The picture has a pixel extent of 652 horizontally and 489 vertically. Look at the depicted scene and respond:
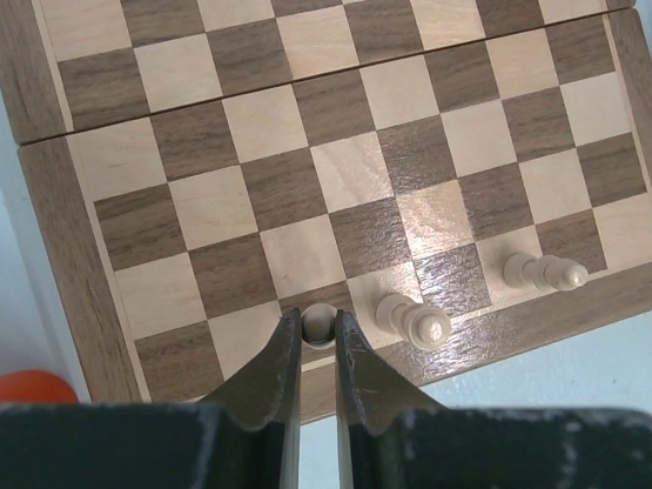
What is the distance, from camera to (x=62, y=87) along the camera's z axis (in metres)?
0.186

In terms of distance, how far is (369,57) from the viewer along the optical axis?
0.203 metres

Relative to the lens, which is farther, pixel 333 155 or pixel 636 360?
pixel 636 360

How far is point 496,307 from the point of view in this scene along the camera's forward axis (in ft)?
0.682

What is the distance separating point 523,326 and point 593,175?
0.079 m

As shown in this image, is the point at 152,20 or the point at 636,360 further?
the point at 636,360

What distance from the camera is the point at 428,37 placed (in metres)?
0.208

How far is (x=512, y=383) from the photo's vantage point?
0.233 meters

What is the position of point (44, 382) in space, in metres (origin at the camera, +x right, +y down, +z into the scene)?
(-0.121, 0.059, 0.193)

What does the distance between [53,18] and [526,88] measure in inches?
8.13

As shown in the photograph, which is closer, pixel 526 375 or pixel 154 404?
pixel 154 404

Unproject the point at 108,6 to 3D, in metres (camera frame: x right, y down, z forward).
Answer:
(-0.090, -0.098, 0.190)

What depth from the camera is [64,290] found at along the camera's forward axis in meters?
0.183

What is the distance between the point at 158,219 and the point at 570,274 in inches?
6.41

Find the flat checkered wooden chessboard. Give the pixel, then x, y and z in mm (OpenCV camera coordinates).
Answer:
(334,169), at (4, -32, 199)

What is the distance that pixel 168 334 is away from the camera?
188 millimetres

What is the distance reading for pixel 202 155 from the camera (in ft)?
0.631
